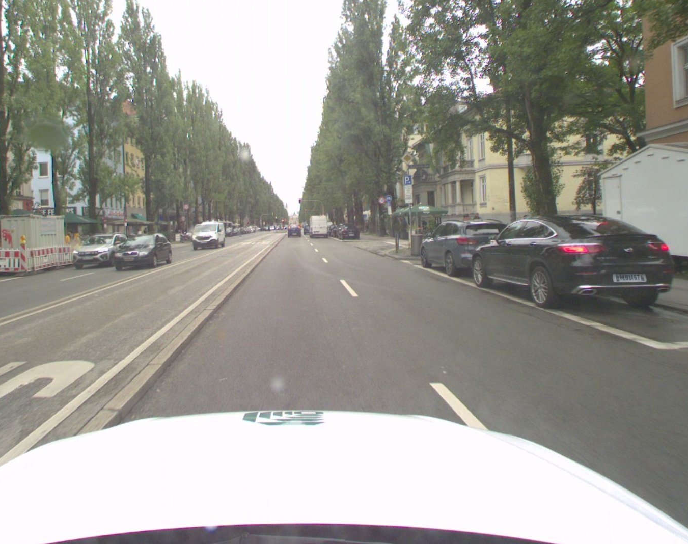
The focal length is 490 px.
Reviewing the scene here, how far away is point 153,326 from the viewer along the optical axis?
6.83m

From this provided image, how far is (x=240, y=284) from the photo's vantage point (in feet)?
41.1

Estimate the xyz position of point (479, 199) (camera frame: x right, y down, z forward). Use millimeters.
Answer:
(11369, -6342, 44448)

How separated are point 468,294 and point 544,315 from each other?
8.15ft

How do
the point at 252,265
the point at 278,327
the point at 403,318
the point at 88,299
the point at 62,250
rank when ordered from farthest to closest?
the point at 62,250, the point at 252,265, the point at 88,299, the point at 403,318, the point at 278,327

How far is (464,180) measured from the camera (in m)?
47.8

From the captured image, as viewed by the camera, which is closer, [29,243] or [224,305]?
[224,305]

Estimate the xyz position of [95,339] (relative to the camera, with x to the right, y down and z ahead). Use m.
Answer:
(-3.23, 0.87, 6.10)

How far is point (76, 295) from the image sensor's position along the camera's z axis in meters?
10.6

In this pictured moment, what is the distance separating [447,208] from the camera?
48.7 m

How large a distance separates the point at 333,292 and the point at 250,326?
13.4ft

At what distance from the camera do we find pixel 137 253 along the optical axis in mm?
18893

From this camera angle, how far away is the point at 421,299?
33.9 feet

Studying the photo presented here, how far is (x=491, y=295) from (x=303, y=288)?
4.18 metres

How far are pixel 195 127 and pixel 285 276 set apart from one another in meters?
66.9

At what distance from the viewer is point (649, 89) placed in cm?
2304

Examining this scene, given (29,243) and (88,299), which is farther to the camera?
(29,243)

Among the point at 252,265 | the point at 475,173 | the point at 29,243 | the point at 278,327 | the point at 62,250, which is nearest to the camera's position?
the point at 278,327

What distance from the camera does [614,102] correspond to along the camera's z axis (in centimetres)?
2485

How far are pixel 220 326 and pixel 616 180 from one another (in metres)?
12.1

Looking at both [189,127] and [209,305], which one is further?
[189,127]

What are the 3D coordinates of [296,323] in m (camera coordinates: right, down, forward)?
(-0.79, 0.77, 7.68)

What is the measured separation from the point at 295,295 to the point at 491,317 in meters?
4.13
